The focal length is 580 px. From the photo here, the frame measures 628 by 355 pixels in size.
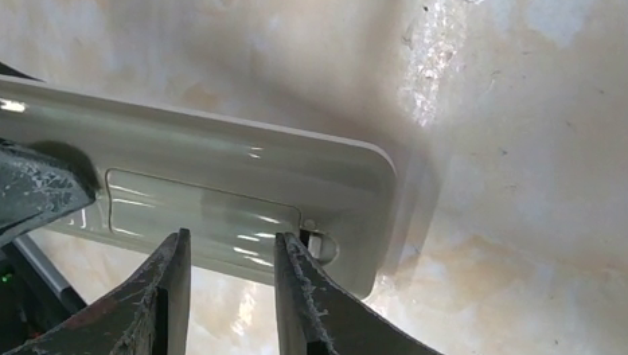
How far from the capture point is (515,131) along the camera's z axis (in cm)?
13.8

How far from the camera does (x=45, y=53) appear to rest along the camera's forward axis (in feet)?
0.96

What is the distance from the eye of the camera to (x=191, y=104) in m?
0.22

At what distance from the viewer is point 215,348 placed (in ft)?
0.85

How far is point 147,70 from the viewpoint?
0.23m

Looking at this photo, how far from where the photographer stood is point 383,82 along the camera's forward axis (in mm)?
158

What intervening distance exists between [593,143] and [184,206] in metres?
0.10

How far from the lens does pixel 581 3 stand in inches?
4.77

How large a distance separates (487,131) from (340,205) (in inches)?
1.55

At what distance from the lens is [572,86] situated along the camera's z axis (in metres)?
0.13

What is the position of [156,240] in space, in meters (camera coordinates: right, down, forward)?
(-0.046, 0.018, 0.166)

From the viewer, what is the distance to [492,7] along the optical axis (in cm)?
13.3

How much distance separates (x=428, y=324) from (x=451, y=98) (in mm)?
67

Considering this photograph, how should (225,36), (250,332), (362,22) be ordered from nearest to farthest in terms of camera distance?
(362,22), (225,36), (250,332)

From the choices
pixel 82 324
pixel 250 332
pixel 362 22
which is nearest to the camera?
pixel 82 324

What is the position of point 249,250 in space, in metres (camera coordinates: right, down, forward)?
(-0.018, 0.020, 0.160)

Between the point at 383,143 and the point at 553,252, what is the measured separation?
0.165 ft

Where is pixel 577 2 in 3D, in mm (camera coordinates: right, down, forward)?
(52, -35, 122)

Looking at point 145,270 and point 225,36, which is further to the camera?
point 225,36

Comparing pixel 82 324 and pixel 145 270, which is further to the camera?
pixel 145 270

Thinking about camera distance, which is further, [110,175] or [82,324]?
[110,175]

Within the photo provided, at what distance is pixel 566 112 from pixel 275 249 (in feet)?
0.24

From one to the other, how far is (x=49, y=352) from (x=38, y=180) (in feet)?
0.32
